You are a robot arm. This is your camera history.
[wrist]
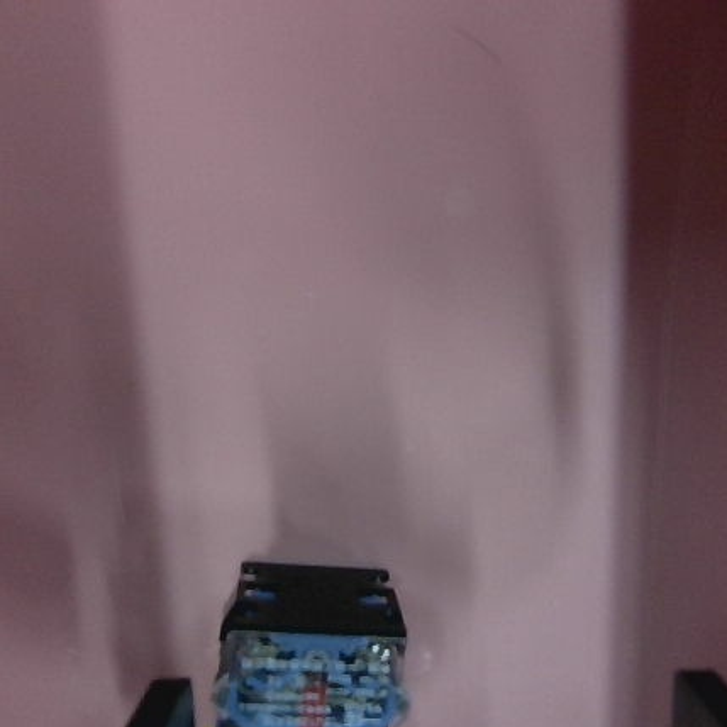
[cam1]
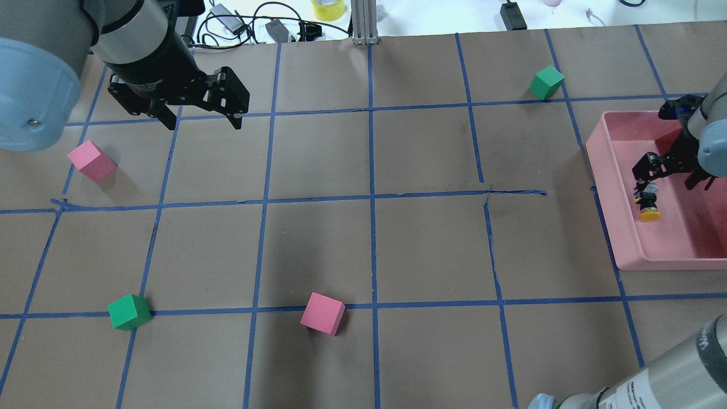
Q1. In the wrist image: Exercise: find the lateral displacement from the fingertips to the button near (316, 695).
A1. Left 0.022m

